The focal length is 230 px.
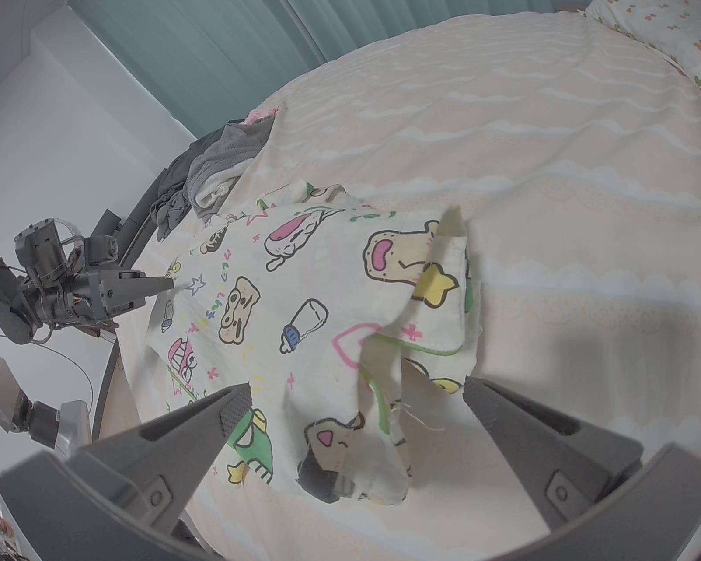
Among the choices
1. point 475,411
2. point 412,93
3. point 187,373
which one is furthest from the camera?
point 412,93

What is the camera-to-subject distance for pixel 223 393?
0.243 feet

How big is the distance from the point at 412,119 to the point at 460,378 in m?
0.27

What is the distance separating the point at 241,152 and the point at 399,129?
13.36 inches

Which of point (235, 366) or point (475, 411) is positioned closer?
point (475, 411)

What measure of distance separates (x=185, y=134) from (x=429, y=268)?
2.75 m

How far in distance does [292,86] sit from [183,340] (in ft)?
4.04

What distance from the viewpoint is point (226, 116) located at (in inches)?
61.42

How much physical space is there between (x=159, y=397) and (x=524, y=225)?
0.41 m

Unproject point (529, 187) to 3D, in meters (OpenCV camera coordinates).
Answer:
(0.122, -0.062, 0.122)

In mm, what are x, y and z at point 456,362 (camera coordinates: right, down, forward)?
(47, 37, 93)

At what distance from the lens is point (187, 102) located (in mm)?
1413

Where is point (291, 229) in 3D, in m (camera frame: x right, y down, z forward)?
(-0.036, -0.031, 0.135)

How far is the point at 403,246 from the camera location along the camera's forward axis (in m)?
0.09

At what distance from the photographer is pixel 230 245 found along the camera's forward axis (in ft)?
0.56

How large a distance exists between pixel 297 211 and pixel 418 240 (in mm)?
88

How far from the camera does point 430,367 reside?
9.4cm

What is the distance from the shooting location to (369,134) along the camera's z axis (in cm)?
25.0

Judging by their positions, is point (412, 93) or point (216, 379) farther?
point (412, 93)

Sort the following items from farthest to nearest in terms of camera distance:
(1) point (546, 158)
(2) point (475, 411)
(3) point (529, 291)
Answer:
1. (1) point (546, 158)
2. (3) point (529, 291)
3. (2) point (475, 411)

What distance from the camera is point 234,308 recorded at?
159 mm

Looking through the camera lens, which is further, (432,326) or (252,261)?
(252,261)

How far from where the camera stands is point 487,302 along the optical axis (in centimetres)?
11.1
